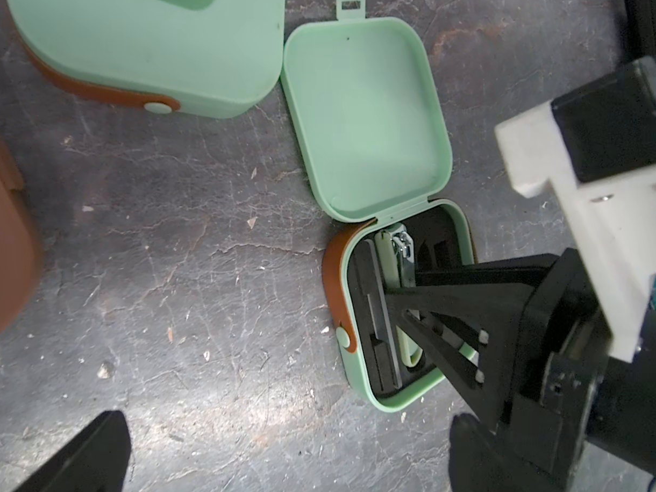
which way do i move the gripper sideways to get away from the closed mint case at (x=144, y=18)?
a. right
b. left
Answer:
a
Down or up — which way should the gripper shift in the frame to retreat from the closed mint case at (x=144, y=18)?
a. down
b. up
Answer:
a
